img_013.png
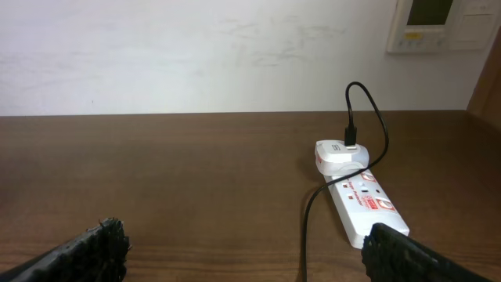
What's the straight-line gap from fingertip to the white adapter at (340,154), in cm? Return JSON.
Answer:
{"result_cm": 28.8}
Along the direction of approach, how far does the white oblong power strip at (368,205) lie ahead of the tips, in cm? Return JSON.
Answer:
{"result_cm": 17.6}
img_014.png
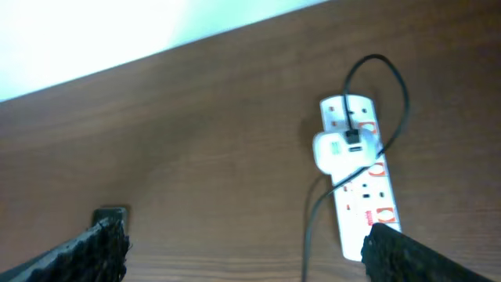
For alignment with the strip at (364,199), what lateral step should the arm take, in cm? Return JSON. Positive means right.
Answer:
{"right_cm": 13.8}
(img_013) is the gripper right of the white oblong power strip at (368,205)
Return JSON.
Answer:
{"result": false}
